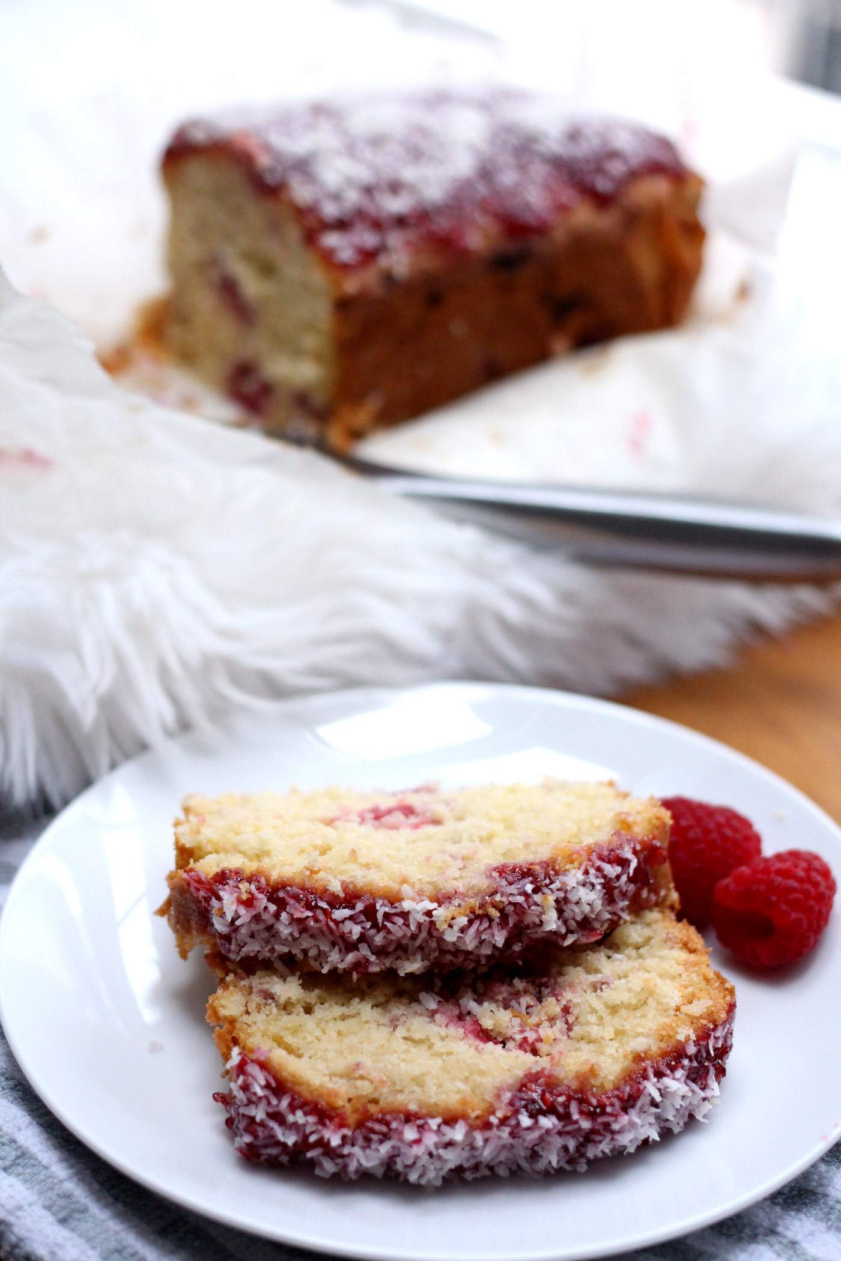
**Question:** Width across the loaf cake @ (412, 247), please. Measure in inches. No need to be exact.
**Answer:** ~4in

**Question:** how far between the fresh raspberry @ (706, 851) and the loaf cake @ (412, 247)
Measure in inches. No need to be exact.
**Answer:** ~9in

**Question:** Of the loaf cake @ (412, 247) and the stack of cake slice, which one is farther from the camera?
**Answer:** the loaf cake

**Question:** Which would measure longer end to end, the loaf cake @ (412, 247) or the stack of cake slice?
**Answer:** the loaf cake

